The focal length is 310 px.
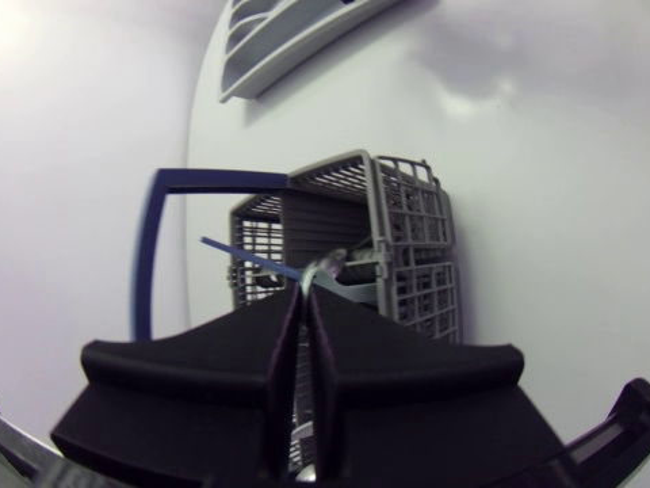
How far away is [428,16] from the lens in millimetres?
240

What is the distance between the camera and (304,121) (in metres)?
0.370

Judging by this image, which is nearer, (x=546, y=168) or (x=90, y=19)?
(x=546, y=168)

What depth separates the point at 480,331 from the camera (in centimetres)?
21.6

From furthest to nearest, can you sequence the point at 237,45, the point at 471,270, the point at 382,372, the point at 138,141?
1. the point at 138,141
2. the point at 237,45
3. the point at 471,270
4. the point at 382,372

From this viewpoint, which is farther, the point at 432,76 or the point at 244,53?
the point at 244,53

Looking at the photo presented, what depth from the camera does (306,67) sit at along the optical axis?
0.370 metres

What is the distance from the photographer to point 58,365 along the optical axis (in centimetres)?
40.1

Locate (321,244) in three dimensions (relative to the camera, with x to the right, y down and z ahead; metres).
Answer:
(-0.002, 0.001, 0.224)

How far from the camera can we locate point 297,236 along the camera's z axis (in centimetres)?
20.8

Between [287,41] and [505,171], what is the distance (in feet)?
1.239

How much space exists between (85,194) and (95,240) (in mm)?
103

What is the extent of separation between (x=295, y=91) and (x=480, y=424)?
427 mm

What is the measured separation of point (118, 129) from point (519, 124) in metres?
0.758

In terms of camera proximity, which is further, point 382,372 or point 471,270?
point 471,270

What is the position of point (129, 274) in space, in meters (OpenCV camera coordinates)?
(-0.415, 0.073, 0.559)

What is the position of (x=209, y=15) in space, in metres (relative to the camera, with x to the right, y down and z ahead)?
(-0.384, -0.772, 0.776)

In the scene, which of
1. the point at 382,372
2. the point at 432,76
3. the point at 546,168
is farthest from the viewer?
the point at 432,76

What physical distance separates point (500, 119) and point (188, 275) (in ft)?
2.079

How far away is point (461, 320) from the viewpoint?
0.229 m

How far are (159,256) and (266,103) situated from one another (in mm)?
414

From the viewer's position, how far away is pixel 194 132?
0.655 m

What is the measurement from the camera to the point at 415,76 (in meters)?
0.259
